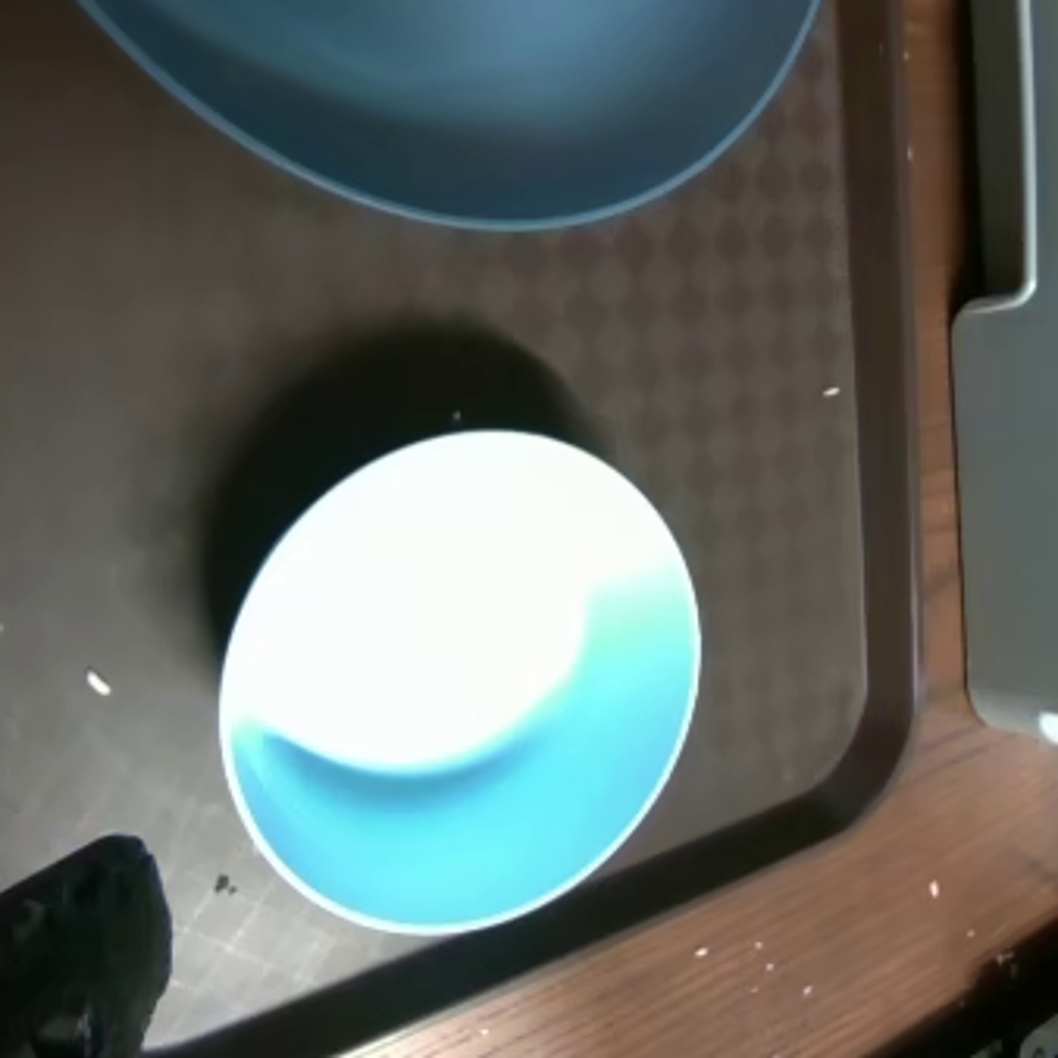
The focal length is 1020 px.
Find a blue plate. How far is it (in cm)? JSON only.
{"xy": [458, 699], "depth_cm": 28.5}
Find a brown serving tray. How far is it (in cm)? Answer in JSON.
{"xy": [82, 323], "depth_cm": 22.5}
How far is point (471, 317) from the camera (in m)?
0.272
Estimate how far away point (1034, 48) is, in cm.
31.8
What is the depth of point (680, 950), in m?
0.345
